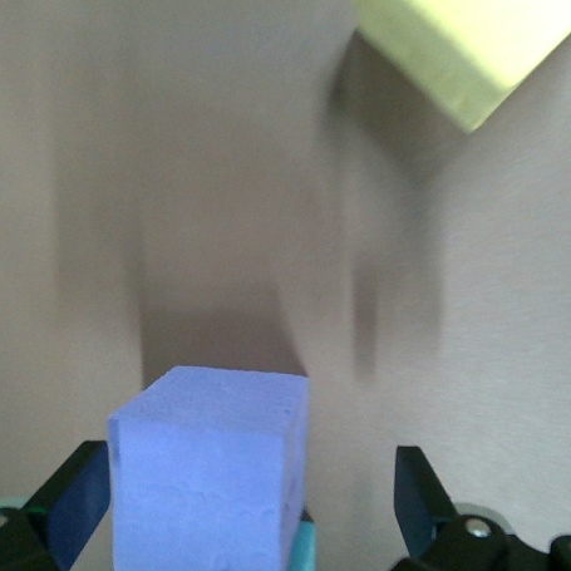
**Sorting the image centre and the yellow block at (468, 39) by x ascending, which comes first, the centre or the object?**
The centre.

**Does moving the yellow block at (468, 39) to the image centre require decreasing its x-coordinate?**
Yes.

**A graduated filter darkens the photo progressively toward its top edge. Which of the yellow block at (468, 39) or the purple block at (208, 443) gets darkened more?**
The yellow block.

